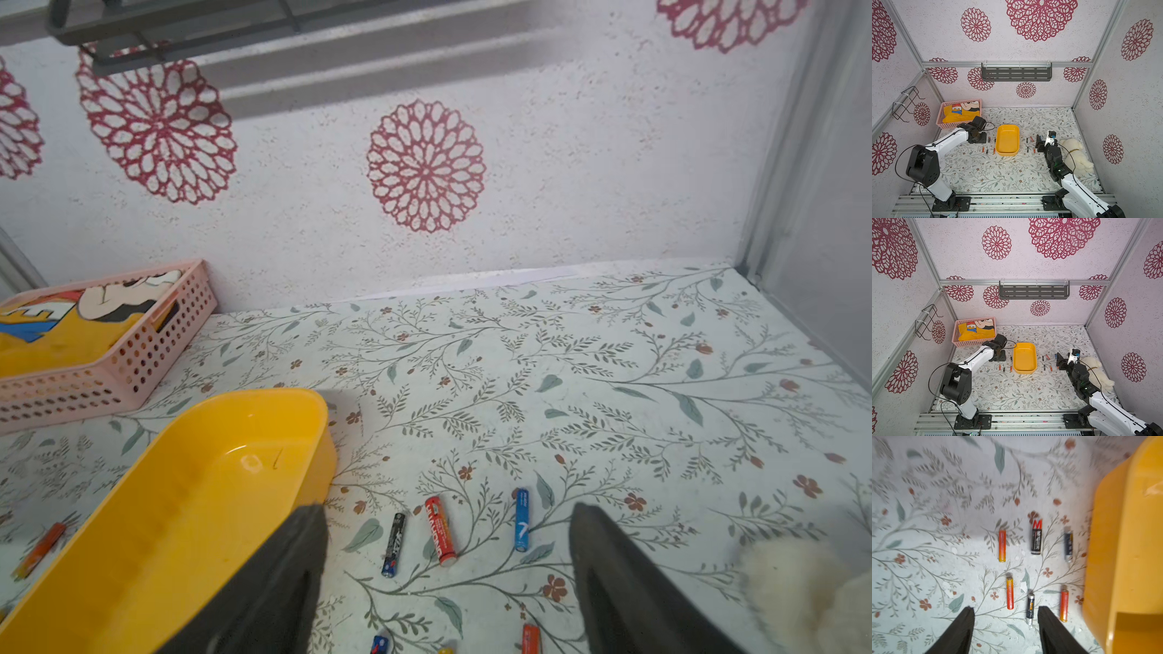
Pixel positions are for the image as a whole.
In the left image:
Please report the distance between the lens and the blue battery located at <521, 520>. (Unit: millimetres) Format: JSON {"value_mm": 285}
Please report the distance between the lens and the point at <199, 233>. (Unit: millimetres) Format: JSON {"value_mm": 606}
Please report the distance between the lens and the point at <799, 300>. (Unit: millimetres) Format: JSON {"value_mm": 463}
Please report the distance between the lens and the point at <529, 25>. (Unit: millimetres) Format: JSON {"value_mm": 416}
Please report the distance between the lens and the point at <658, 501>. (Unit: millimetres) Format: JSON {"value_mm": 284}
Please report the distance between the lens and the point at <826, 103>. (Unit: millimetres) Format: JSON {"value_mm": 390}
